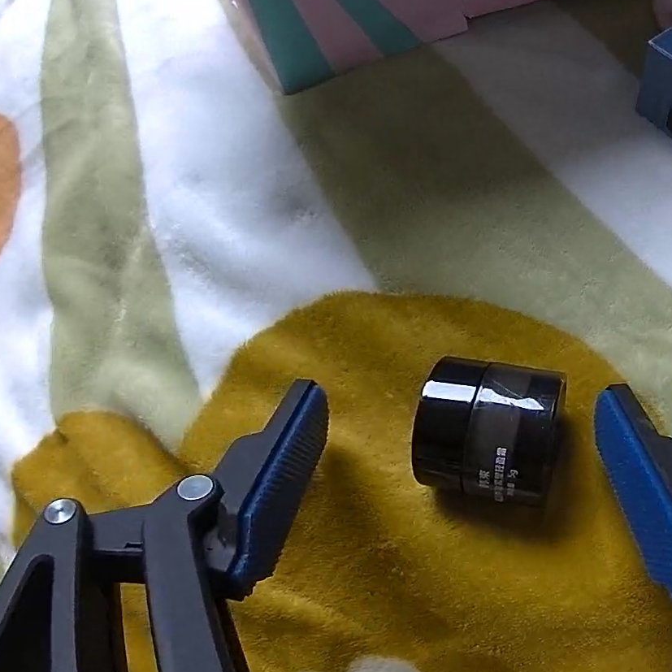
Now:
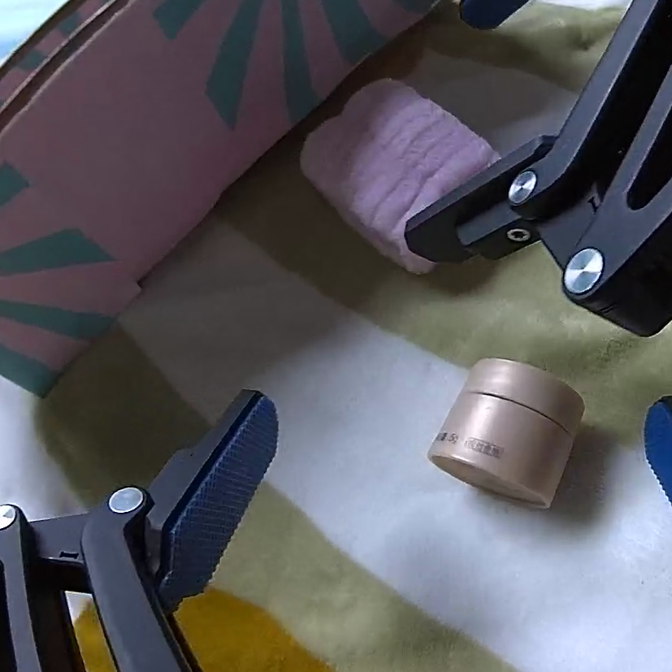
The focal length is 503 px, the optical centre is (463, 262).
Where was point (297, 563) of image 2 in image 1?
[628, 300]
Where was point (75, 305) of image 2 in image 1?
[397, 11]
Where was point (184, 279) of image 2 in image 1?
[518, 37]
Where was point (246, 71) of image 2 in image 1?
out of view
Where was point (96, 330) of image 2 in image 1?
[398, 47]
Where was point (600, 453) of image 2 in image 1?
out of view
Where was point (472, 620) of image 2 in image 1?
out of view
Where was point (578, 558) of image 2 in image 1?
out of view
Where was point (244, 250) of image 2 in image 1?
[584, 37]
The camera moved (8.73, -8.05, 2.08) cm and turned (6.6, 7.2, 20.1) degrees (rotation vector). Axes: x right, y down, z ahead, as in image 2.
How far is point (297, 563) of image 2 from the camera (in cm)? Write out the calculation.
In image 1: (628, 300)
Lens distortion: too large to triangulate
Estimated depth ≈ 13.0 cm
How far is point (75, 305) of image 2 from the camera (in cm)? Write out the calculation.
In image 1: (397, 11)
Lens distortion: too large to triangulate
Estimated depth ≈ 16.8 cm
